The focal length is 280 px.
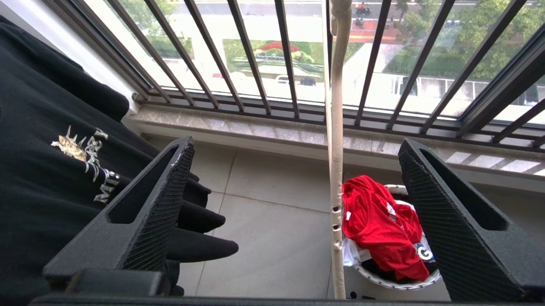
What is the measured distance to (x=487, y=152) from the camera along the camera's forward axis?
1.062 meters

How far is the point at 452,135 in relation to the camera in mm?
1054

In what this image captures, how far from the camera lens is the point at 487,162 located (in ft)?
3.447

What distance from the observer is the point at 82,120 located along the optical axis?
45.4 cm

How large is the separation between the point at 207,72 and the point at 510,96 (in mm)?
1021

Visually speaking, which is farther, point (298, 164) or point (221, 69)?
point (298, 164)

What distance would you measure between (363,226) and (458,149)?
0.522 meters

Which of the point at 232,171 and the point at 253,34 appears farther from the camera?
the point at 232,171

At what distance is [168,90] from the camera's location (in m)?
1.364

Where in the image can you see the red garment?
(374, 225)

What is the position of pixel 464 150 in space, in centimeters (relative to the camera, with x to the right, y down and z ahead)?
(76.0, -2.8, 107.8)

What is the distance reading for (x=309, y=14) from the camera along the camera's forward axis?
0.714 meters

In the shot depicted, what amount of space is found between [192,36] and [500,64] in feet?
3.007

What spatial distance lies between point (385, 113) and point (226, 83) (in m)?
0.634

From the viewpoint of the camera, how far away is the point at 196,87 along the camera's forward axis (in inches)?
49.57

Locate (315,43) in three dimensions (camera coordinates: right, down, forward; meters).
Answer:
(0.127, -0.333, 0.807)

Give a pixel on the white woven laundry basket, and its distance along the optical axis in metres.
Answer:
[396,282], 0.931 metres

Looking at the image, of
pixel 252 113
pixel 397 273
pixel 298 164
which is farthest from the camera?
pixel 298 164

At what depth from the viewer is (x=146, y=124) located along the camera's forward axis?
144.5 cm
